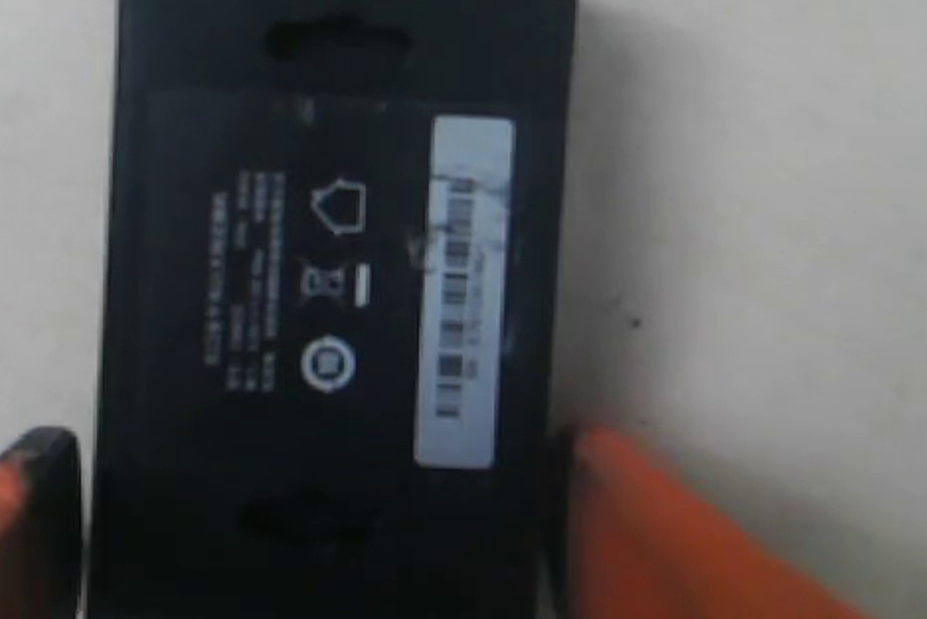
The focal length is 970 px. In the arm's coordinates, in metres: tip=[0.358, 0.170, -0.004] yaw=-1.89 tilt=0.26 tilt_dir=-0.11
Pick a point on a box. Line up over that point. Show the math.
Box: at (340, 111)
Going straight down, the gripper lands at: (326, 496)
Gap right in the image ≈ 0.001 m
Gap up in the image ≈ 0.047 m
Image right, in the arm's axes = (cos(yaw), sin(yaw)) = (cos(-1.89), sin(-1.89)) = (-0.314, -0.949)
Image up, in the arm's axes = (-sin(yaw), cos(yaw)) = (0.949, -0.314)
Move = gap right × image right + gap up × image up = 0.001 × (-0.314, -0.949) + 0.047 × (0.949, -0.314) = (0.044, -0.016) m
Goal = tip + move = (0.358, 0.170) + (0.044, -0.016) = (0.402, 0.154) m
Distance to move = √(0.044² + (-0.016)²) = 0.047 m
Lined up to begin with (within 0.02 m)? 0.047 ≥ 0.02, so no
